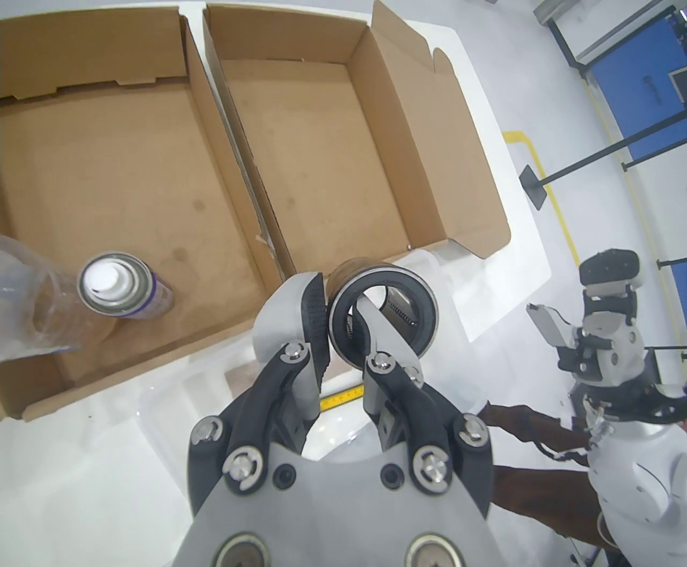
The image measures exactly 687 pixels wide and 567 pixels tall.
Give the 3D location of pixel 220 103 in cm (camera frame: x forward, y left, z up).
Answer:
(23.6, 11.3, 18.2)

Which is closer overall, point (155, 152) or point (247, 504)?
point (247, 504)

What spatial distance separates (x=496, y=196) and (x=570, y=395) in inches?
81.03

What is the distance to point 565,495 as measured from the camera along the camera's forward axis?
0.64 meters

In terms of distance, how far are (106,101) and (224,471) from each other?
378 millimetres

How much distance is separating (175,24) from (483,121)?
0.55 meters

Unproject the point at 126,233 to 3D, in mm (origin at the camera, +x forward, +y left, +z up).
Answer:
(248, 212, 61)

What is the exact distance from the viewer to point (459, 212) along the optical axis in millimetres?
383

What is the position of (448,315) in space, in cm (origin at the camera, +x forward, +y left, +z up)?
(29.7, -12.7, -2.4)

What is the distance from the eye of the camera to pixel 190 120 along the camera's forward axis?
28.1 cm

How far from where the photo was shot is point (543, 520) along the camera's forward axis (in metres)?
0.69

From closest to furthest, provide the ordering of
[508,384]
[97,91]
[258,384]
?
[258,384] → [97,91] → [508,384]

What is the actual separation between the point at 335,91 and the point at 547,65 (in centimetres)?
370.0

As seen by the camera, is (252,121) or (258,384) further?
(252,121)

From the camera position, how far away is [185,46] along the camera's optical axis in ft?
0.81

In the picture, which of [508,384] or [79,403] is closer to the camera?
[79,403]

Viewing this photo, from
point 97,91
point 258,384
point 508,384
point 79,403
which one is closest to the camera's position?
point 258,384

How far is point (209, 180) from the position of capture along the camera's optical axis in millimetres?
284

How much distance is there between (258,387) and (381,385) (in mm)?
40

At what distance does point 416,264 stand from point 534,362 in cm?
185.7

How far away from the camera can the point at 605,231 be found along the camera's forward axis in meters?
2.41

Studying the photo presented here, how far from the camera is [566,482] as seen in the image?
26.23 inches

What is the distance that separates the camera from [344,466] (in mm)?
61
